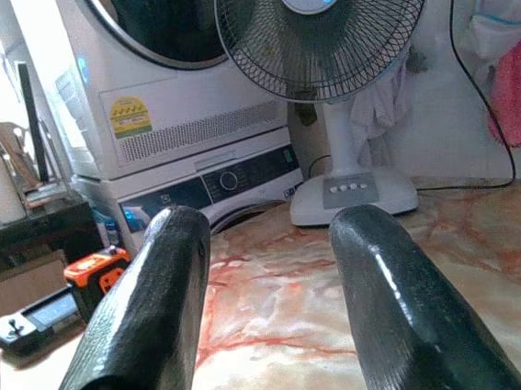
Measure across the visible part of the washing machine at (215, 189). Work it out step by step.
Actual size ≈ 60.3 cm
Edges: (95, 218), (299, 170)
Size in pixels = √((299 - 95)² + (218 - 170)²) = 210 px
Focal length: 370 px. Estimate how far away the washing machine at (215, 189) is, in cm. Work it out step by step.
Depth = focal length × actual size / size in pixels = 370 × 60.3 / 210 = 106.2 cm
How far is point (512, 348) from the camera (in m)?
0.320
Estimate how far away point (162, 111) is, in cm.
85.8
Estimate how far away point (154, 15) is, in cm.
81.5
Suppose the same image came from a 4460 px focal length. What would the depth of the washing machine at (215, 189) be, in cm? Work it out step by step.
Depth = focal length × actual size / size in pixels = 4460 × 60.3 / 210 = 1280.7 cm
